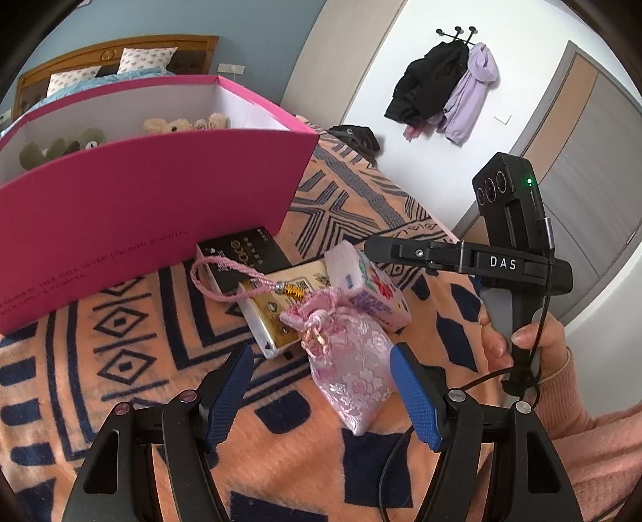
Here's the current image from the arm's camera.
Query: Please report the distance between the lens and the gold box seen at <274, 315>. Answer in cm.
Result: Approx. 15 centimeters
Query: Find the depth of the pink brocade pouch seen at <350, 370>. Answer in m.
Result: Approx. 0.13 meters
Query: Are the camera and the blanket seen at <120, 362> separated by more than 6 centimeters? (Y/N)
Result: Y
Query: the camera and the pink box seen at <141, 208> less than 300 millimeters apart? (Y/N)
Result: Y
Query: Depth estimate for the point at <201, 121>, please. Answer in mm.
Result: Approx. 227 millimeters
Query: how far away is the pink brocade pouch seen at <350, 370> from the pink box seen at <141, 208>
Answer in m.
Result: Approx. 0.15 meters
